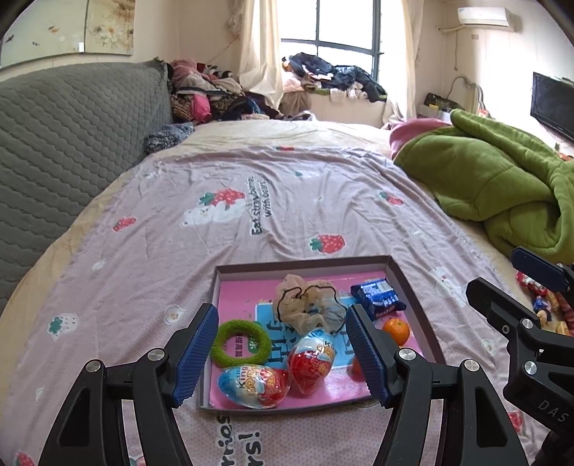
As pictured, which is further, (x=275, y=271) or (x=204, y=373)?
(x=275, y=271)

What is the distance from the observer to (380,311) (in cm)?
30.6

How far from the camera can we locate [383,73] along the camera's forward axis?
253.5 centimetres

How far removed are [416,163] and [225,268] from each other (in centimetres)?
70.3

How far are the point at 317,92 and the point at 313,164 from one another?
6.995 feet

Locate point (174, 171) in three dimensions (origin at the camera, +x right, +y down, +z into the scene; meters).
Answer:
(-0.376, -0.209, 0.707)

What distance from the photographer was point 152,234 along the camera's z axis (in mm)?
455

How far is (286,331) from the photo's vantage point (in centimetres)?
29.9

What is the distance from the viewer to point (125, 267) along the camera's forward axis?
0.373 metres

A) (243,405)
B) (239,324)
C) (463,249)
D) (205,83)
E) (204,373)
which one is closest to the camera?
(243,405)

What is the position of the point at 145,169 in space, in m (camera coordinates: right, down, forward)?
(-0.532, -0.248, 0.751)

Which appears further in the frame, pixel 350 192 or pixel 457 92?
pixel 457 92

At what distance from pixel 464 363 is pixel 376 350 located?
38mm

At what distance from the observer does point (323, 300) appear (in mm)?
307

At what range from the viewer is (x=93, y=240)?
43.0 cm

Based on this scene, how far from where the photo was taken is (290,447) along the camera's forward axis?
0.171 m

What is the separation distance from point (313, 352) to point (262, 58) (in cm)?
253.3

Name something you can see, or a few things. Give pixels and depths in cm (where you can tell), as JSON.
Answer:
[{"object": "blue snack packet", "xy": [377, 298], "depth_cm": 31.2}, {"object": "lilac strawberry sheet", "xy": [273, 198], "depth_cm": 57.7}, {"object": "green ring", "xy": [241, 344]}, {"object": "beige scrunchie", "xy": [307, 303], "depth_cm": 30.0}, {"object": "green blanket", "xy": [497, 183]}, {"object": "shallow pink-lined box", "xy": [303, 266], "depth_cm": 37.8}]
